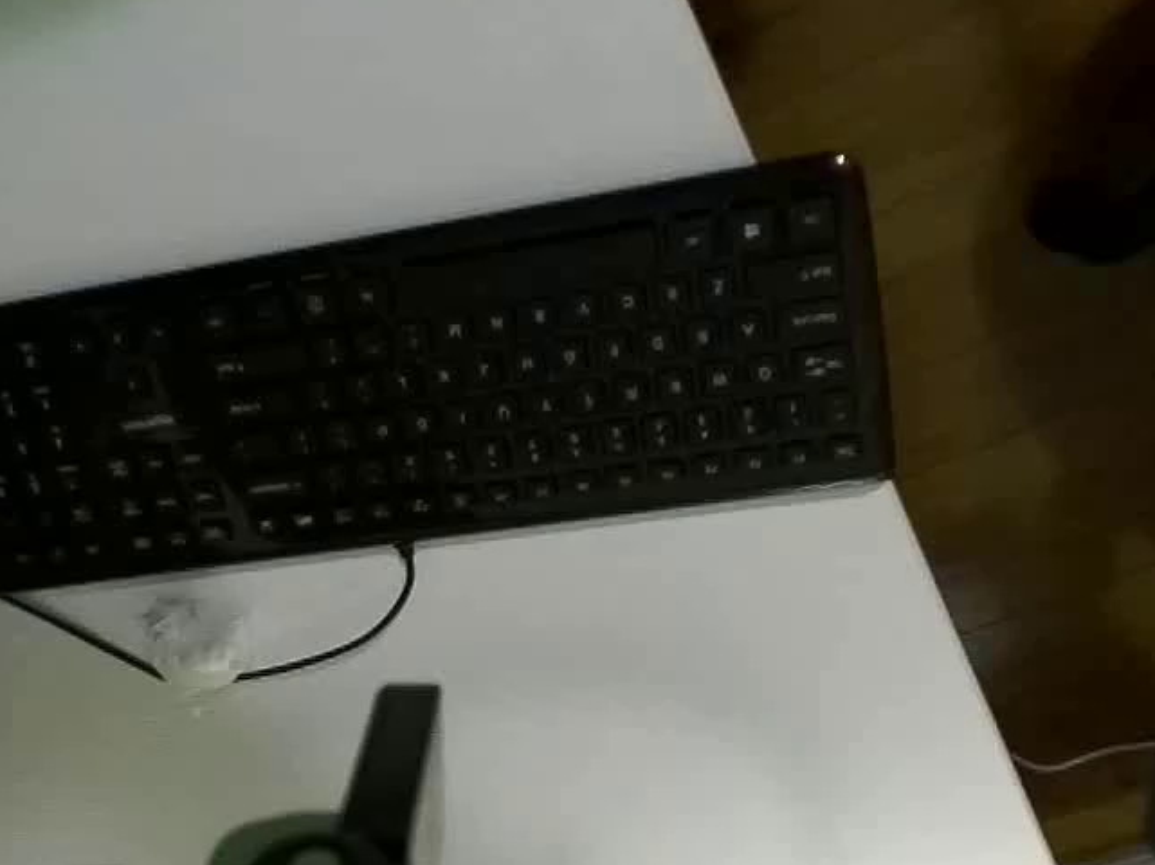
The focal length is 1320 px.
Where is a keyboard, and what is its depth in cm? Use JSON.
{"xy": [591, 357], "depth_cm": 56.2}
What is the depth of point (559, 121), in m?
0.536
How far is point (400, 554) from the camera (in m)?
0.640
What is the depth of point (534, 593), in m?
0.636
